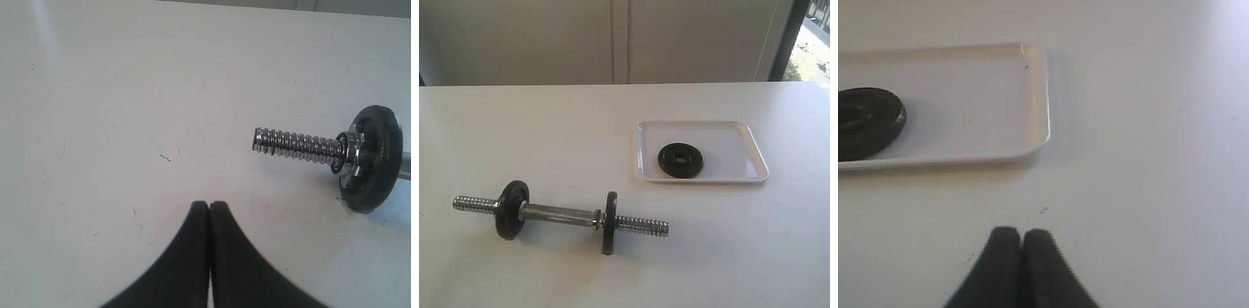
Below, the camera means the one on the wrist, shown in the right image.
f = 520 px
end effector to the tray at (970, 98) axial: 14 inches
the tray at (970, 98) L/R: left
